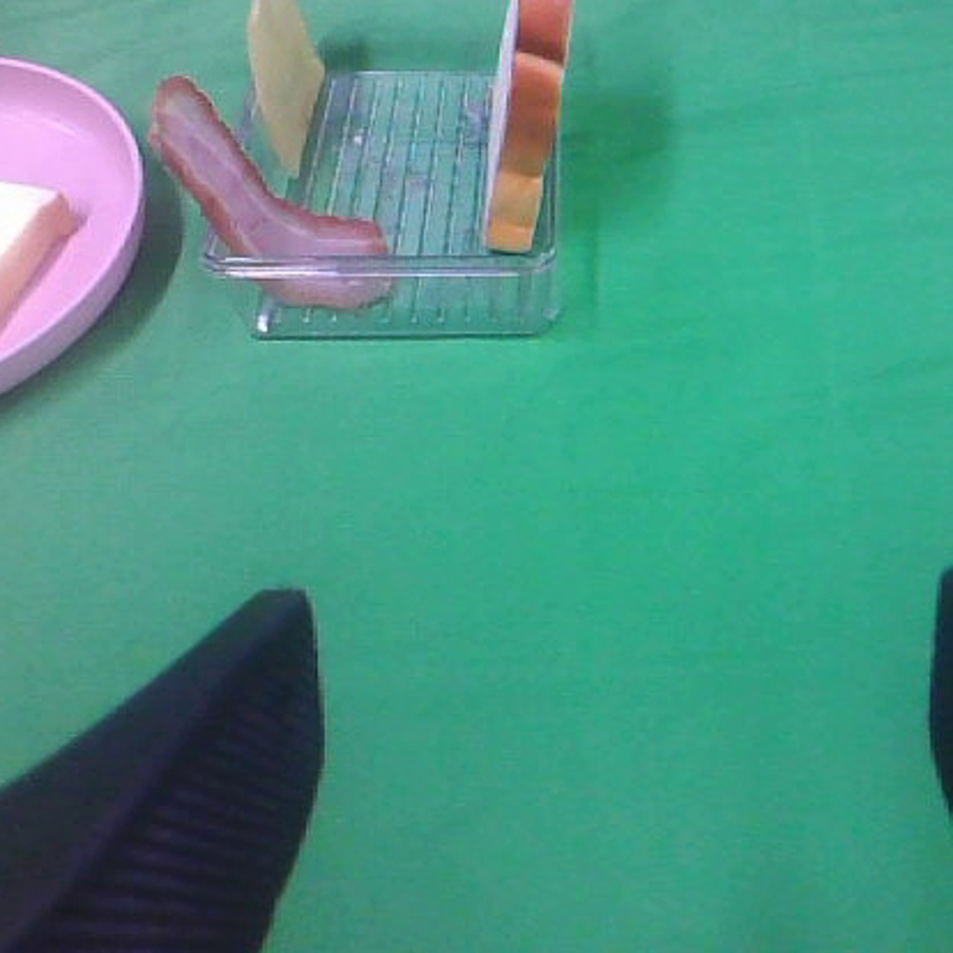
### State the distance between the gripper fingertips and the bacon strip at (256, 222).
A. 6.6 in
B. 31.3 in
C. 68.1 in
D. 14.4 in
D. 14.4 in

